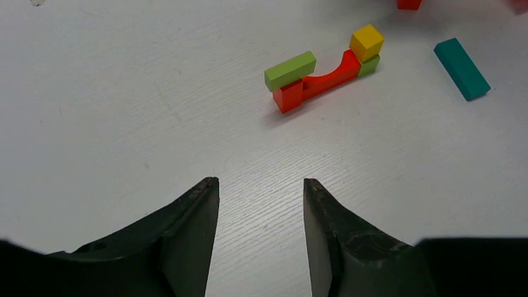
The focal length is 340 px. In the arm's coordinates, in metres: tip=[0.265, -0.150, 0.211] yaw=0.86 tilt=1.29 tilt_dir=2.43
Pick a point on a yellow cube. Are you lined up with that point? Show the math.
Yellow cube: pixel (367, 41)
Where the gripper would land, going straight down: (268, 245)
Gap right in the picture: about 0.105 m
Gap up in the picture: about 0.200 m
Picture right, in the arm's axes = (cos(yaw), sin(yaw)) = (cos(0.86), sin(0.86)) = (0.652, 0.758)
Picture up, in the arm's axes = (-sin(yaw), cos(yaw)) = (-0.758, 0.652)
Move = gap right * picture right + gap up * picture up = 0.105 * (0.652, 0.758) + 0.200 * (-0.758, 0.652) = (-0.083, 0.210) m
New position = tip + move = (0.265, -0.150) + (-0.083, 0.210) = (0.182, 0.060) m
Length of the move = sqrt((-0.083)^2 + 0.210^2) = 0.226 m
Lined up (within 0.02 m)? 0.226 >= 0.02, so no
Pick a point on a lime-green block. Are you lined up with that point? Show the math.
Lime-green block: pixel (290, 70)
Where the gripper would land, going straight down: (268, 245)
Gap right in the picture: about 0.023 m
Gap up in the picture: about 0.151 m
Picture right, in the arm's axes = (cos(yaw), sin(yaw)) = (cos(0.86), sin(0.86)) = (0.652, 0.758)
Picture up, in the arm's axes = (-sin(yaw), cos(yaw)) = (-0.758, 0.652)
Move = gap right * picture right + gap up * picture up = 0.023 * (0.652, 0.758) + 0.151 * (-0.758, 0.652) = (-0.099, 0.116) m
New position = tip + move = (0.265, -0.150) + (-0.099, 0.116) = (0.166, -0.034) m
Length of the move = sqrt((-0.099)^2 + 0.116^2) = 0.153 m
Lined up (within 0.02 m)? 0.153 >= 0.02, so no
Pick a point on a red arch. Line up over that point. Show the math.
Red arch: pixel (324, 81)
Where the gripper would land, going straight down: (268, 245)
Gap right in the picture: about 0.061 m
Gap up in the picture: about 0.170 m
Picture right, in the arm's axes = (cos(yaw), sin(yaw)) = (cos(0.86), sin(0.86)) = (0.652, 0.758)
Picture up, in the arm's axes = (-sin(yaw), cos(yaw)) = (-0.758, 0.652)
Move = gap right * picture right + gap up * picture up = 0.061 * (0.652, 0.758) + 0.170 * (-0.758, 0.652) = (-0.089, 0.157) m
New position = tip + move = (0.265, -0.150) + (-0.089, 0.157) = (0.176, 0.007) m
Length of the move = sqrt((-0.089)^2 + 0.157^2) = 0.180 m
Lined up to begin with (within 0.02 m)? 0.180 >= 0.02, so no
